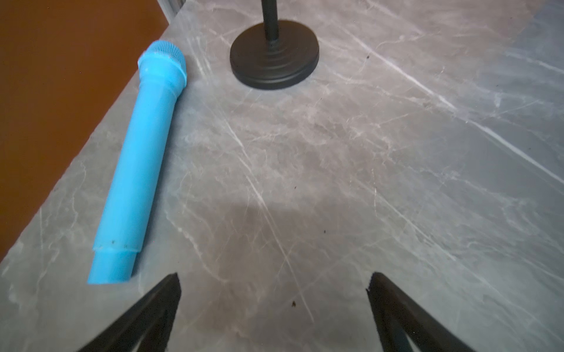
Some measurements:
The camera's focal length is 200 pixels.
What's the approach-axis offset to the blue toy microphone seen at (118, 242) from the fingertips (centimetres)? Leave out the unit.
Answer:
4.7
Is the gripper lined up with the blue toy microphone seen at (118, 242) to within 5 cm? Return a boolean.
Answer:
False
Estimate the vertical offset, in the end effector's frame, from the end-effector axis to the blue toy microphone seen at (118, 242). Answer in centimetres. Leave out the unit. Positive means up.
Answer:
-2.2
